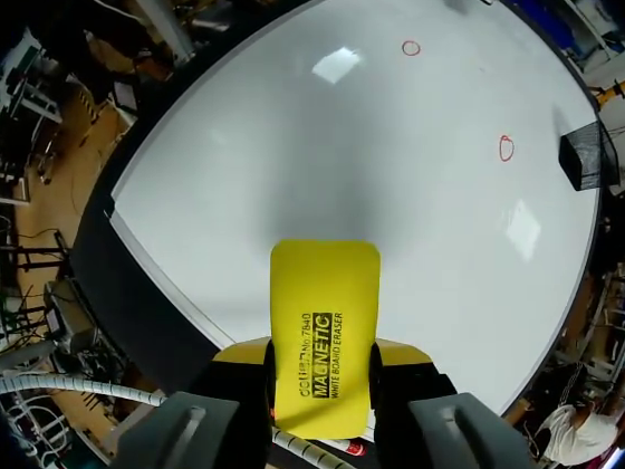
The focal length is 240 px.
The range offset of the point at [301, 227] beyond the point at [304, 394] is 109 mm.
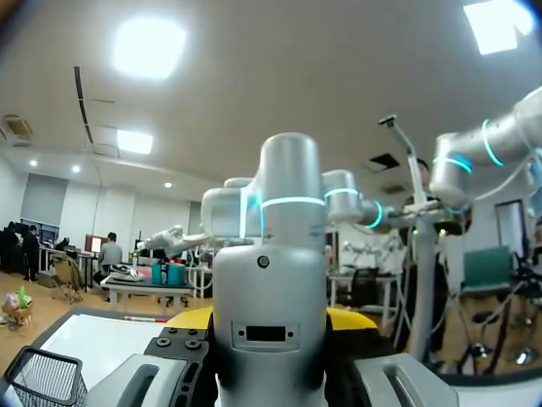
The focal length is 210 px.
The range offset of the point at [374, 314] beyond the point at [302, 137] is 2417 mm.
